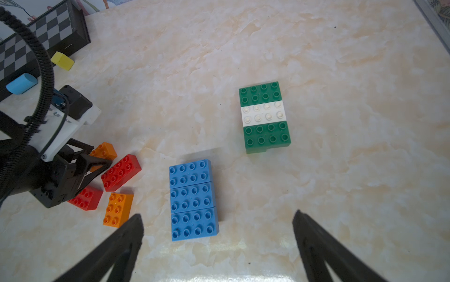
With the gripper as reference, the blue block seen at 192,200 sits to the left.
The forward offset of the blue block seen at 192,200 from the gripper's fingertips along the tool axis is 102 millimeters.
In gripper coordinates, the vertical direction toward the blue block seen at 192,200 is down.
